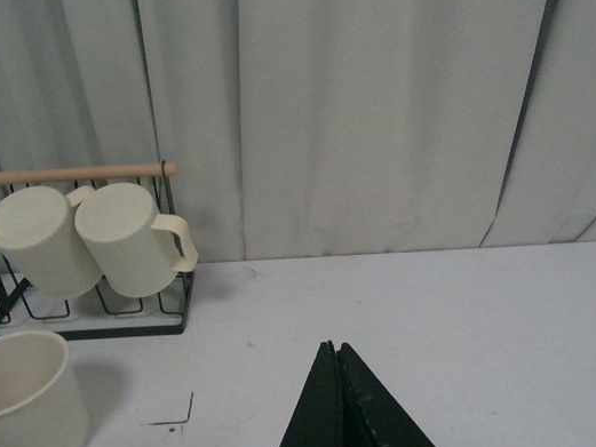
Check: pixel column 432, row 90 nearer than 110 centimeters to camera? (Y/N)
Y
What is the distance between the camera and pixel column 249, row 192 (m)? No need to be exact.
0.57 meters
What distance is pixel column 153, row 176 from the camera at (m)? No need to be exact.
0.48 meters
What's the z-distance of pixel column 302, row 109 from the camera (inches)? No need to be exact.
20 inches
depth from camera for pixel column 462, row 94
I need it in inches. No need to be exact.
21 inches
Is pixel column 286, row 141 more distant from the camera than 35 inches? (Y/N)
N
